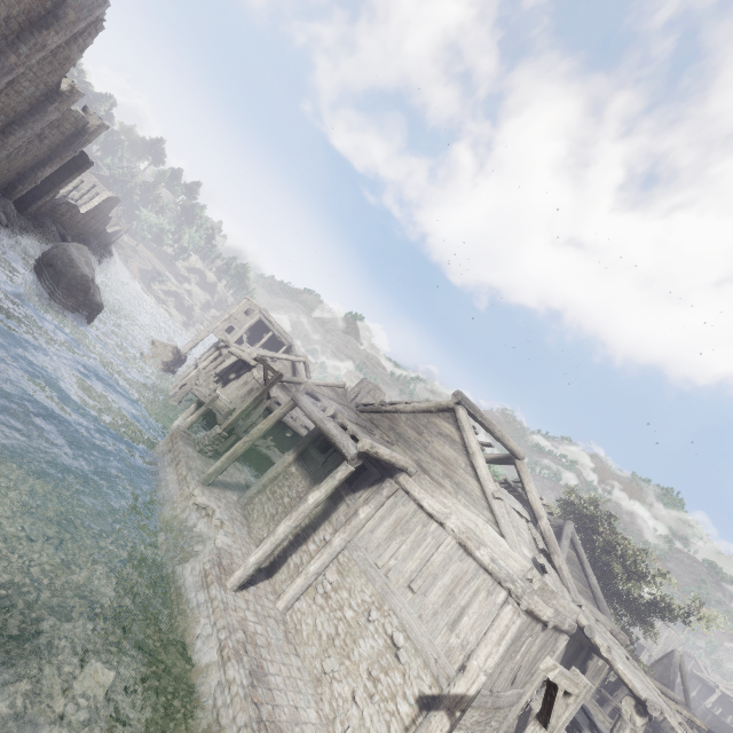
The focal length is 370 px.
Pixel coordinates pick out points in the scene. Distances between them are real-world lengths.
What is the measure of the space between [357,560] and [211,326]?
36.7 m

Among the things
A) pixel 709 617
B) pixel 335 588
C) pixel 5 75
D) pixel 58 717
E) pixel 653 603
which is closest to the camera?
pixel 58 717

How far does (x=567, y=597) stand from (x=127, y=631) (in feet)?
38.3

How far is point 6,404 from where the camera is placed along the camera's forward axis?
11.2m

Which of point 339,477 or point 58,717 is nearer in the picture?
point 58,717

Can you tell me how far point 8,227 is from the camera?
25641mm

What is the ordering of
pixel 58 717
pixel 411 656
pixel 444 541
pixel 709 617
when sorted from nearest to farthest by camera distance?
pixel 58 717
pixel 411 656
pixel 444 541
pixel 709 617

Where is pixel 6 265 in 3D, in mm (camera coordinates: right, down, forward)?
(-20808, -5855, 21172)

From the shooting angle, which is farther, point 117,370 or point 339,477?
point 117,370

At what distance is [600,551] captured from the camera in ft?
77.4

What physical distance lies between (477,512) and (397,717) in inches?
191

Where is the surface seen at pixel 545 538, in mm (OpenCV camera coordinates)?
(6232, 5993, 12742)

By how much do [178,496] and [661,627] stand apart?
60124mm

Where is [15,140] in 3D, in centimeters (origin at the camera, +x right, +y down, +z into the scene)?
(-2178, -1403, 2273)

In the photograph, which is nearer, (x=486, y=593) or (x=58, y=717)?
(x=58, y=717)

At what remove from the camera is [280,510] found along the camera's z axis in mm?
13750

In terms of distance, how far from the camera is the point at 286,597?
11.0 meters

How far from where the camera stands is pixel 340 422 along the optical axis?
40.1ft

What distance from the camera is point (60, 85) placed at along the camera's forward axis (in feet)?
73.5

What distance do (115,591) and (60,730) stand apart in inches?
123

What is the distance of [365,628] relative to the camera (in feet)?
31.6

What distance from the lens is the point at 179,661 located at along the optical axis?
8.25 metres

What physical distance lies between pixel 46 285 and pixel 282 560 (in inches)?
915
